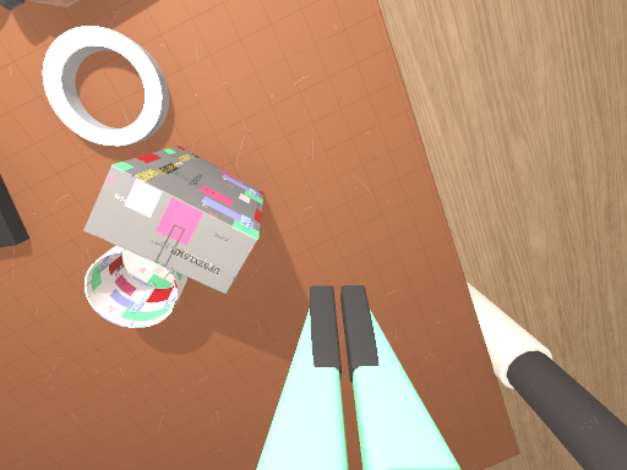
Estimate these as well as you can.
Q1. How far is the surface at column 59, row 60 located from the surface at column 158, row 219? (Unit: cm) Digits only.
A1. 22

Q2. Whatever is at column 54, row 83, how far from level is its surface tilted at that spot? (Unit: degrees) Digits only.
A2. 1

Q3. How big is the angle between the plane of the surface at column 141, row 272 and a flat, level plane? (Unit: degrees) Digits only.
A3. 0

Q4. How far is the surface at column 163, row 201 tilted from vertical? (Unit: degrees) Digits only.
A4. 89

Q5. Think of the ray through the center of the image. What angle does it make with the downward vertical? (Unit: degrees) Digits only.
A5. 21

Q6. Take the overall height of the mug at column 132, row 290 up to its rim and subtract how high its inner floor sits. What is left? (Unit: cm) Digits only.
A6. 8

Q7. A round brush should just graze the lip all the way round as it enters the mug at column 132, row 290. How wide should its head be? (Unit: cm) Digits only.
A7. 9

